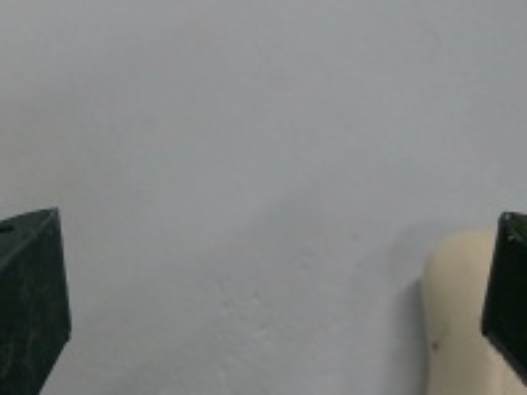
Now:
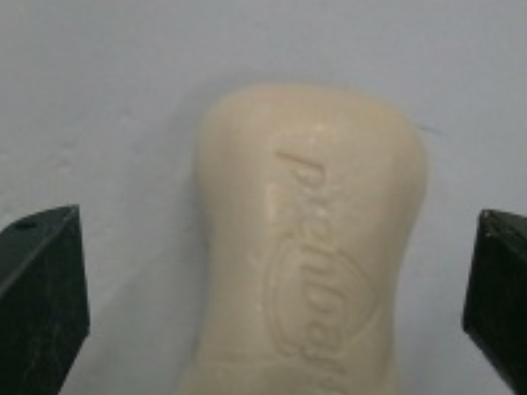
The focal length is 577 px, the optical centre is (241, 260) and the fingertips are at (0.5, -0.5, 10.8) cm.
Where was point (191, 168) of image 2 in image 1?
[408, 286]
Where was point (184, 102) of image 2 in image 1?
[400, 235]
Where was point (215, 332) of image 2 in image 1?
out of view
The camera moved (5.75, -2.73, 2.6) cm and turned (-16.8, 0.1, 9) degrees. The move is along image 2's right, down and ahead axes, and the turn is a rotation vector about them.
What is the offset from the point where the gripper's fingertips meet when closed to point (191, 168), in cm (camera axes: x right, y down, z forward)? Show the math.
In image 1: (408, 286)
Lens distortion: small
With the camera's turn undone = (408, 286) rotated by (16.8, -0.1, -9) degrees = (402, 87)
Disparity in x = 402 - 191 = 211 px
Pixels from centre = 402 - 241 = 161 px
Depth = (focal length · move right - pixels from centre · move ahead) / disparity = (577 · 5.75 - 161 · 2.6) / 211 = (3317.75 - 418.6) / 211 = 2899.15 / 211 = 13.7 cm
Right of the camera = (x - centre x) · depth / focal length = (191 - 241) · 13.7 / 577 = -1.2 cm
Down from the camera = (y - centre y) · depth / focal length = (168 - 260) · 13.7 / 577 = -2.2 cm
From the fingertips = (right, down, depth) - fingertips = (-1.2, -2.2, 13.7) - (0.5, -0.5, 10.8) = (-1.7, -1.7, 2.9) cm
Between the fingers? no
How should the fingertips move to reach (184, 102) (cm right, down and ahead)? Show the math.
In image 1: (400, 235)
Lens distortion: small
With the camera's turn undone = (400, 235) rotated by (16.8, -0.1, -9) degrees = (389, 32)
Disparity in x = 389 - 184 = 205 px
Pixels from centre = 389 - 241 = 148 px
Depth = (focal length · move right - pixels from centre · move ahead) / disparity = (577 · 5.75 - 148 · 2.6) / 205 = (3317.75 - 384.8) / 205 = 2932.95 / 205 = 14.3 cm
Right of the camera = (x - centre x) · depth / focal length = (184 - 241) · 14.3 / 577 = -1.4 cm
Down from the camera = (y - centre y) · depth / focal length = (102 - 260) · 14.3 / 577 = -3.9 cm
From the fingertips = (right, down, depth) - fingertips = (-1.4, -3.9, 14.3) - (0.5, -0.5, 10.8) = (-1.9, -3.4, 3.5) cm
Between the fingers? no
